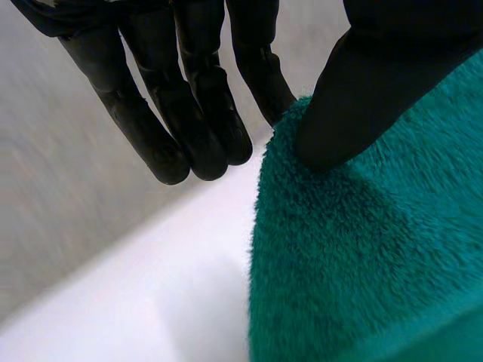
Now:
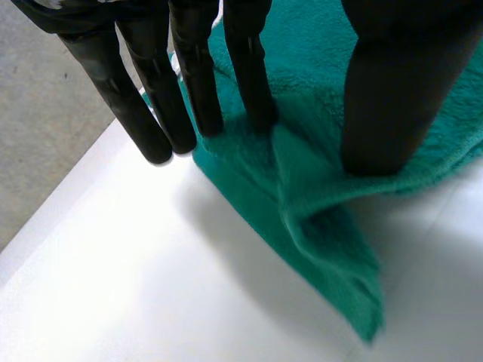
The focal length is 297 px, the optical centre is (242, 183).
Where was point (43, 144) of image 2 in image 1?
[58, 256]
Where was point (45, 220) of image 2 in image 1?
[29, 338]
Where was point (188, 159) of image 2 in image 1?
[187, 334]
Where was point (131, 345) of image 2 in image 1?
out of view
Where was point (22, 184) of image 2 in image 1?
[23, 290]
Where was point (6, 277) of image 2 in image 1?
out of view
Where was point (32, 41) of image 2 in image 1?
[86, 171]
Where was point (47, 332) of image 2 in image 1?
out of view
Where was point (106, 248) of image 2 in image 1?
out of view
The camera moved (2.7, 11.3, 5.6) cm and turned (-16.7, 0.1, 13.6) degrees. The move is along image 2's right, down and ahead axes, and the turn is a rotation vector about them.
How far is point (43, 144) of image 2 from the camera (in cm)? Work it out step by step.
Same point in image 1: (58, 256)
Lens distortion: small
With the camera's turn undone = (58, 256) rotated by (16.7, -0.1, -13.6) degrees = (77, 208)
Parallax in y = 208 - 144 = 64 px
Pixels from centre = 208 - 183 = 25 px
Depth = (focal length · move down - pixels from centre · move ahead) / parallax = (297 · 11.3 - 25 · 5.6) / 64 = (3356.1 - 140) / 64 = 3216.1 / 64 = 50.3 cm
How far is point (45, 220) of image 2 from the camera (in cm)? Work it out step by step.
Same point in image 1: (29, 338)
Lens distortion: small
With the camera's turn undone = (29, 338) rotated by (16.7, -0.1, -13.6) degrees = (81, 280)
Parallax in y = 280 - 220 = 60 px
Pixels from centre = 280 - 183 = 97 px
Depth = (focal length · move down - pixels from centre · move ahead) / parallax = (297 · 11.3 - 97 · 5.6) / 60 = (3356.1 - 543.2) / 60 = 2812.9 / 60 = 46.9 cm
